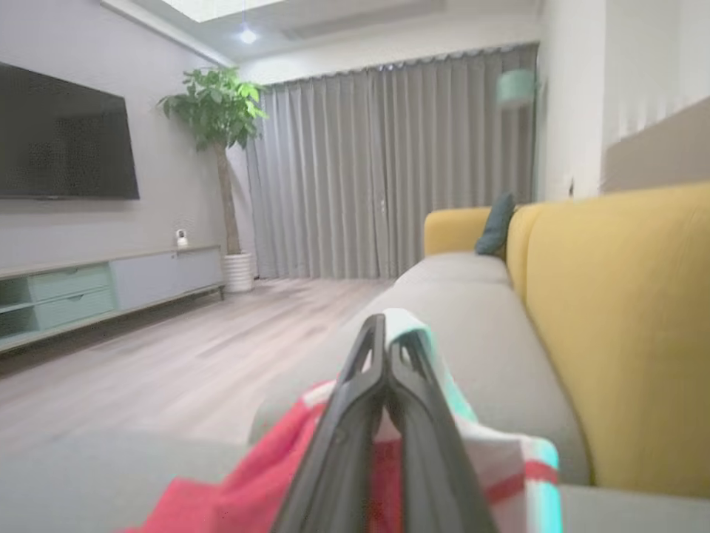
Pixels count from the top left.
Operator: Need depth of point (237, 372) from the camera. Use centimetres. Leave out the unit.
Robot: 163
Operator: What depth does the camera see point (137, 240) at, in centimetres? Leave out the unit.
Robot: 287
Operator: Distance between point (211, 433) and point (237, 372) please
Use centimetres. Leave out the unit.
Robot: 49
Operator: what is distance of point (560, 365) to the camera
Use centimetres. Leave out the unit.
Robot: 73
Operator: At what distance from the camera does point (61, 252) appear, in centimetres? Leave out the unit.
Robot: 236
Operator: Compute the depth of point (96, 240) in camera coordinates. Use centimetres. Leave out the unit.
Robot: 258
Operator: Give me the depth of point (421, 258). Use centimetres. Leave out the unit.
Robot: 375
